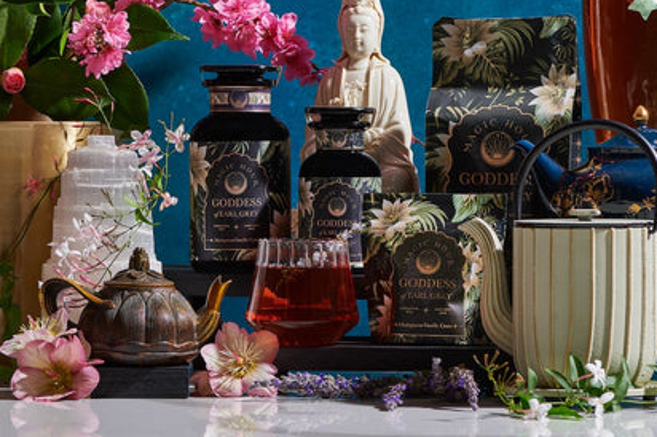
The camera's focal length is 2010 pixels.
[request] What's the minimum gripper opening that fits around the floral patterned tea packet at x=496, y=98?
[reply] 0.17 metres
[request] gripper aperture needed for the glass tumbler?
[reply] 0.11 metres
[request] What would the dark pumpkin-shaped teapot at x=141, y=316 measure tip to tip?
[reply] 0.16 metres
